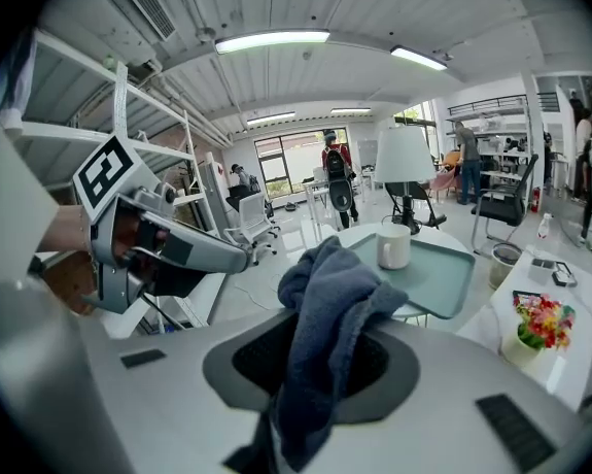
The distance between the lens and pixel column 263, row 125 is 427 centimetres.
From the viewpoint of this photo, pixel column 306, row 161 is 468 centimetres away.
The depth of pixel column 262, row 302 is 129 centimetres.
Seen from the camera, pixel column 195, row 133 lies at a depth of 289 centimetres.
The depth at pixel column 380, row 188 is 377 centimetres.
